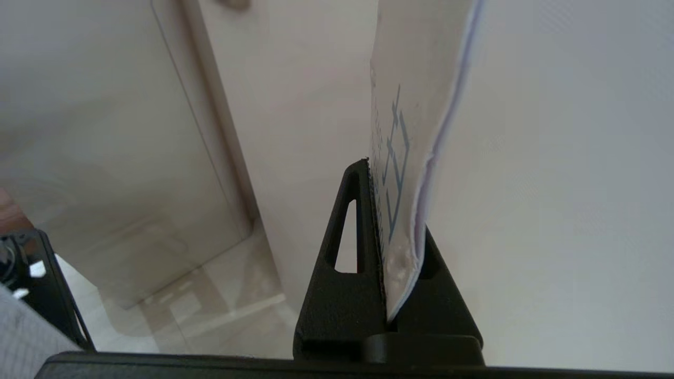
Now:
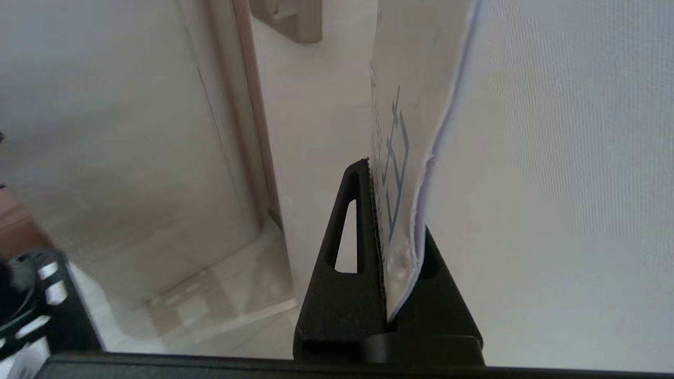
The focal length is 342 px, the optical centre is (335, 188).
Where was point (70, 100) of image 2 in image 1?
[55, 97]
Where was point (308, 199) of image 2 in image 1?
[272, 174]
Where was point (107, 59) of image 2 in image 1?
[88, 59]
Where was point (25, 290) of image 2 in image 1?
[7, 264]
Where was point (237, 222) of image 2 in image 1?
[227, 221]
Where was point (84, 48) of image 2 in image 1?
[66, 48]
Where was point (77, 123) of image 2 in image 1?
[63, 120]
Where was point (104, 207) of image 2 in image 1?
[93, 202]
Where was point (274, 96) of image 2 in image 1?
[230, 73]
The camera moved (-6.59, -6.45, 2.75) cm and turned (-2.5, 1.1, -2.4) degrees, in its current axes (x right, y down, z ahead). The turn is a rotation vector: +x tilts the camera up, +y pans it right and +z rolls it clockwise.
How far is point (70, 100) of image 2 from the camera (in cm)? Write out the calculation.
In image 1: (55, 97)
Lens distortion: small
Without the rotation = (55, 97) rotated by (2.5, -1.1, 2.4) degrees = (44, 67)
Parallax in y = 67 - 100 = -33 px
Pixels from centre = 67 - 188 = -121 px
Depth = (focal length × move down - pixels from centre × move ahead) / parallax = (342 × (-6.45) - (-121) × 2.75) / (-33) = (-2205.9 - (-332.75)) / (-33) = -1873.15 / (-33) = 56.8 cm
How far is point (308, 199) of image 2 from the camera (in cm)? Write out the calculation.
In image 1: (272, 174)
Lens distortion: small
Without the rotation = (272, 174) rotated by (2.5, -1.1, 2.4) degrees = (266, 156)
Parallax in y = 156 - 199 = -43 px
Pixels from centre = 156 - 188 = -32 px
Depth = (focal length × move down - pixels from centre × move ahead) / parallax = (342 × (-6.45) - (-32) × 2.75) / (-43) = (-2205.9 - (-88)) / (-43) = -2117.9 / (-43) = 49.3 cm
